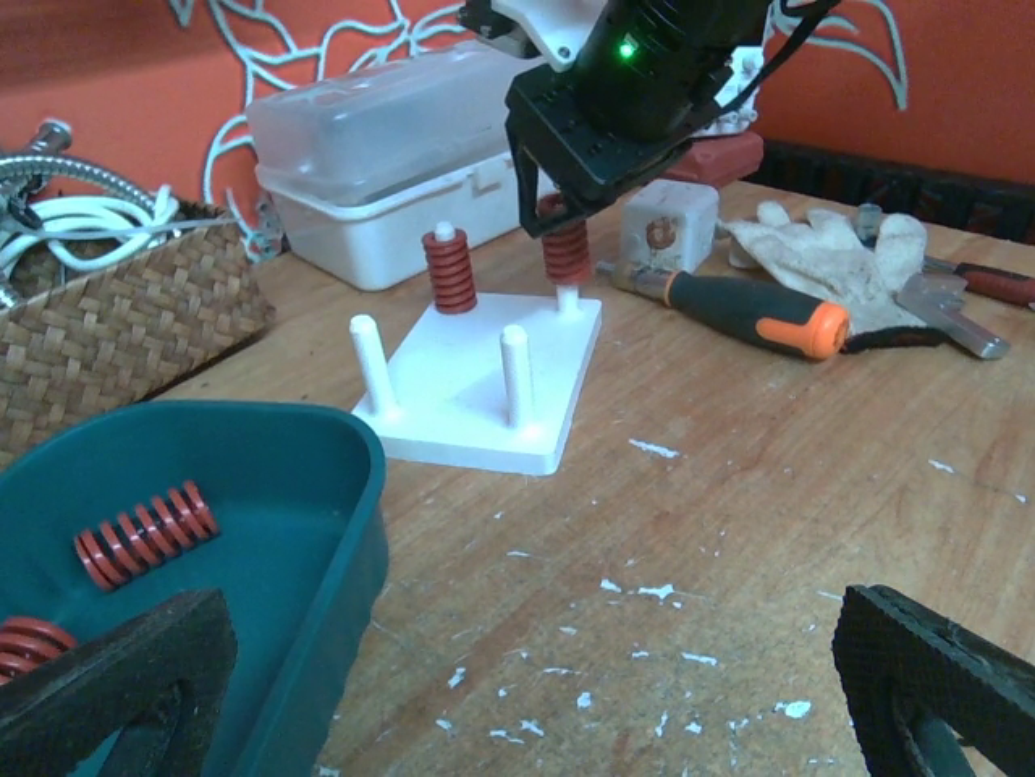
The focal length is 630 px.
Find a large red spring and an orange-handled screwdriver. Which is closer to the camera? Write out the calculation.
Large red spring: pixel (117, 554), depth ≈ 27.1 cm
Orange-handled screwdriver: pixel (773, 316), depth ≈ 38.0 cm
Depths: 27.1 < 38.0
Closer to the camera: large red spring
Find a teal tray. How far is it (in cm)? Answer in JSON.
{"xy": [288, 476], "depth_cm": 29.6}
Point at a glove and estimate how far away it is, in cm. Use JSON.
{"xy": [817, 258], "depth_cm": 45.5}
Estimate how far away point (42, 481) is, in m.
0.267
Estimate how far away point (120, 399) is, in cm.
38.0
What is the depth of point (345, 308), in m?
0.487
